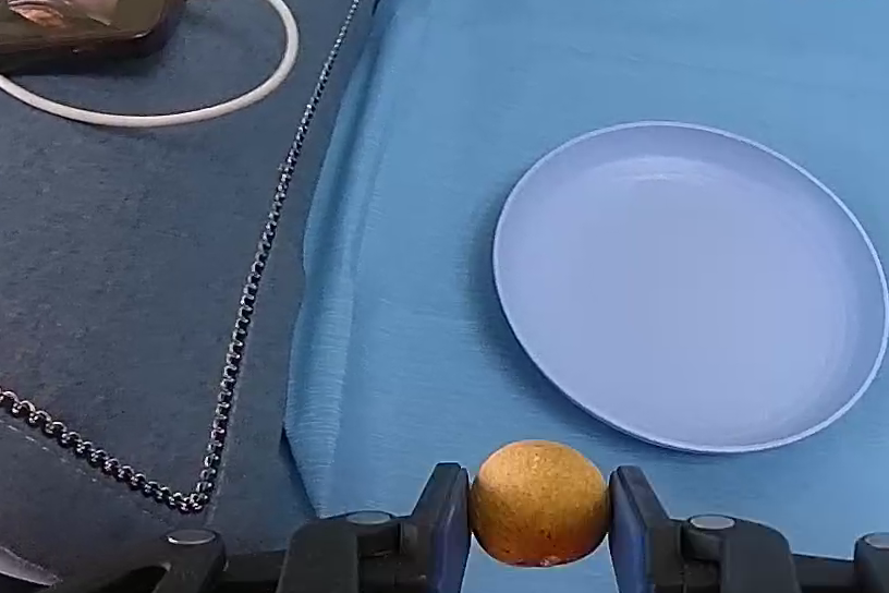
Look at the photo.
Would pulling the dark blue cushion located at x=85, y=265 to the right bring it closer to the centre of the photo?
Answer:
yes
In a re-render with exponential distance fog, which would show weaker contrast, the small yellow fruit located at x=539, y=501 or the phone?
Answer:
the phone
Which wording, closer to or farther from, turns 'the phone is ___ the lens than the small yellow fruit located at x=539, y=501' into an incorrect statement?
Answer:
closer to
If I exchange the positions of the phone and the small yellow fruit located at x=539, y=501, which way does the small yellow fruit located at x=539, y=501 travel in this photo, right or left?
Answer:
left
